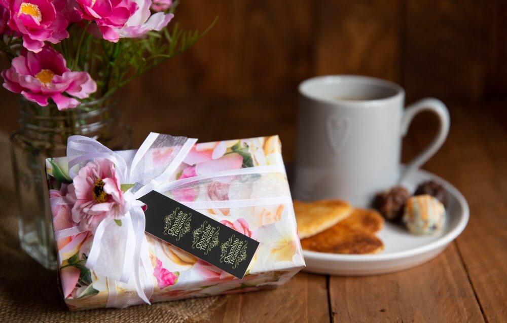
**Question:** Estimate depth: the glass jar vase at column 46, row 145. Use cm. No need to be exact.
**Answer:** 61

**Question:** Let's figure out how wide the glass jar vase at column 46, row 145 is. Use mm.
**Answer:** 87

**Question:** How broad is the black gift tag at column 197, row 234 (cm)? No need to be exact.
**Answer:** 3

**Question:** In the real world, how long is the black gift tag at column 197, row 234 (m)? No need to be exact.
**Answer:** 0.08

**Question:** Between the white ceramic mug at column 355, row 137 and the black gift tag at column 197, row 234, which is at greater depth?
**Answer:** white ceramic mug

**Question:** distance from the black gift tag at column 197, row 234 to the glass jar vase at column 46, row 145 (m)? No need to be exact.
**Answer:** 0.14

